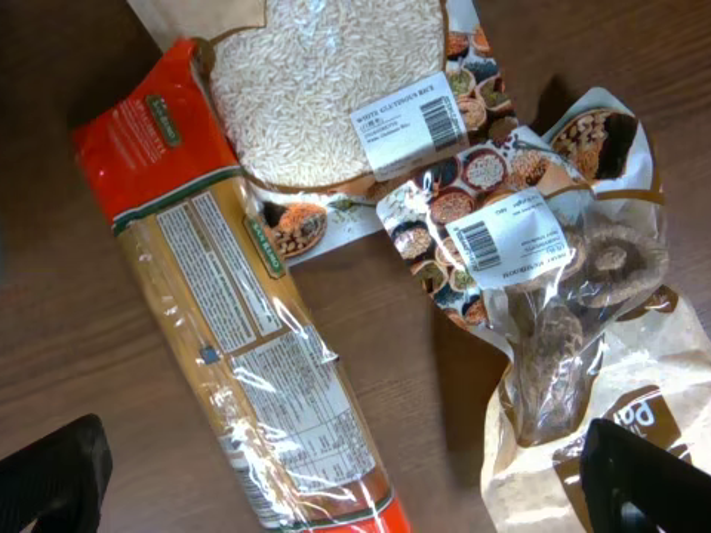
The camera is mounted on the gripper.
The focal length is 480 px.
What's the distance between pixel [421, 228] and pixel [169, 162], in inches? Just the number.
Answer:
4.7
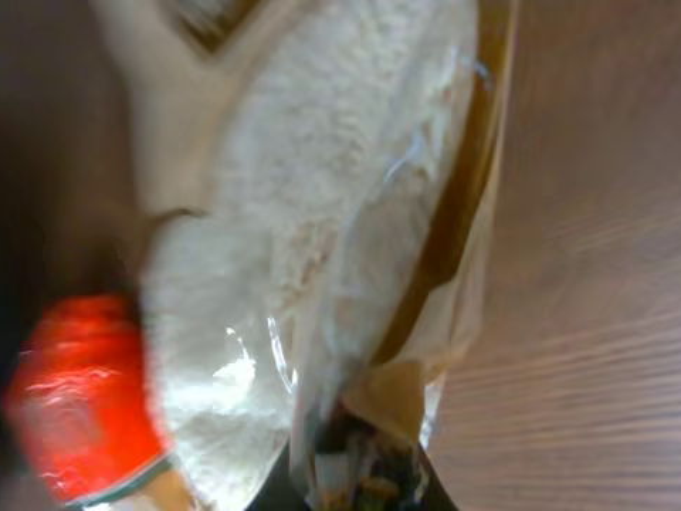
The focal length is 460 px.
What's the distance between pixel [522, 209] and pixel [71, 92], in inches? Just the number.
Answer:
7.3
